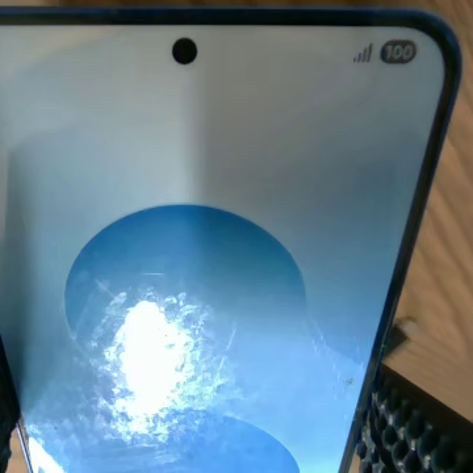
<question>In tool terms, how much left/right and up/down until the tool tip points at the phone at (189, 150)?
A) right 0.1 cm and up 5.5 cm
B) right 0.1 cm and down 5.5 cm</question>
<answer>A) right 0.1 cm and up 5.5 cm</answer>
